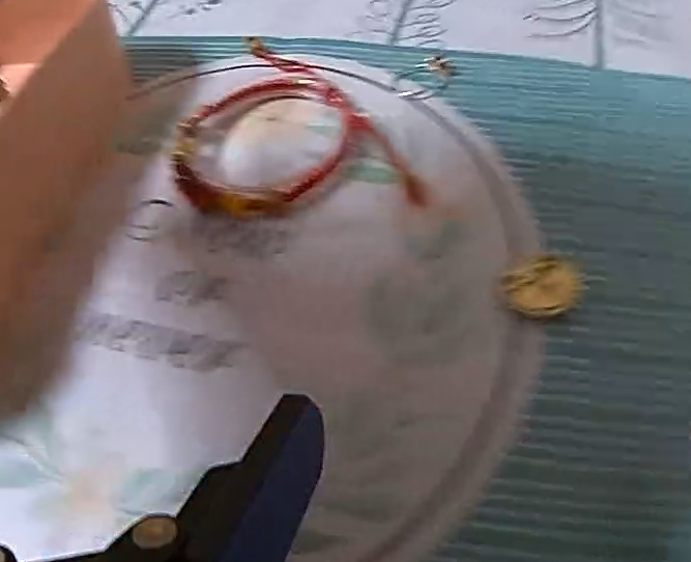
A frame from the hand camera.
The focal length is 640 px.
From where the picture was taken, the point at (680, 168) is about 18 cm away.
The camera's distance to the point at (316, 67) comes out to 23 cm.
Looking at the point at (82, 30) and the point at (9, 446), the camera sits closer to the point at (9, 446).
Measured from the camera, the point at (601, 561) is 12 cm away.
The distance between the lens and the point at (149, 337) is 18 cm.
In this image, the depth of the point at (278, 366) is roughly 16 cm.
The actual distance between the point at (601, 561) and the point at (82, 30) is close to 23 cm.
